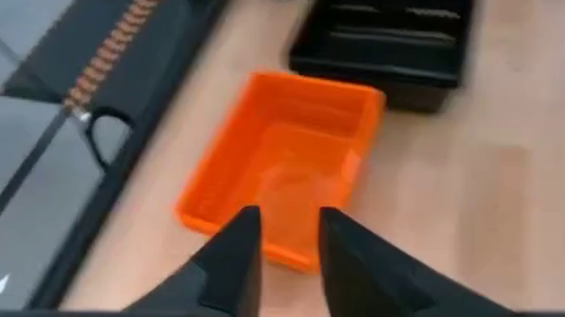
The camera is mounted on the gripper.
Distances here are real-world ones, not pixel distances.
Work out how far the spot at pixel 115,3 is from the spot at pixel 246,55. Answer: approx. 1.903 meters
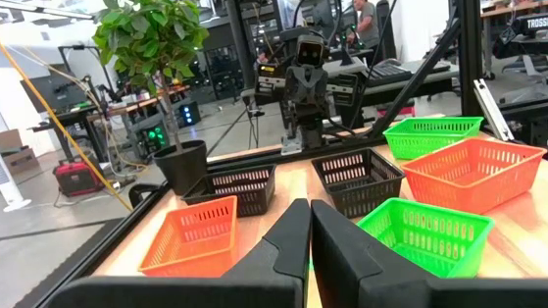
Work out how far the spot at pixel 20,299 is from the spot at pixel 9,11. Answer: approx. 3.750 meters
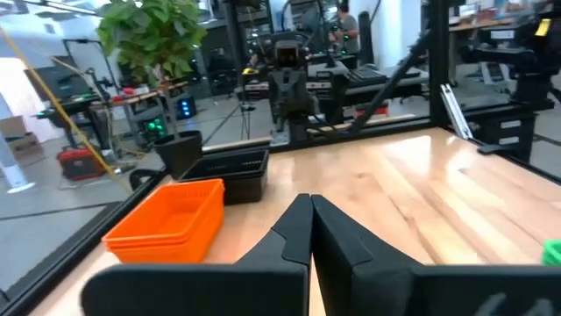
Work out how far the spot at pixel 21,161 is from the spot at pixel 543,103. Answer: approx. 5.259 meters
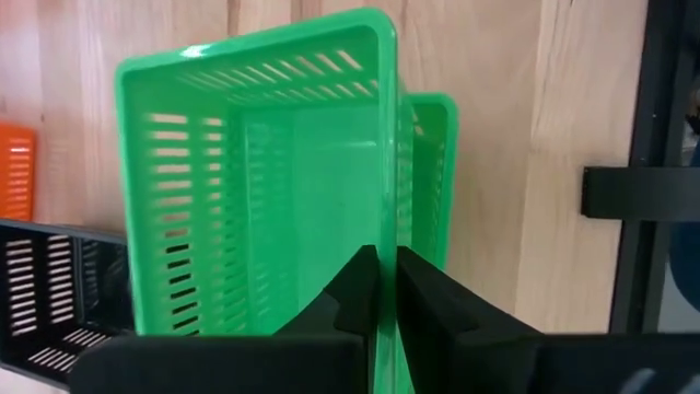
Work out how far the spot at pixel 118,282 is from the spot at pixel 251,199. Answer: approx. 0.186 meters
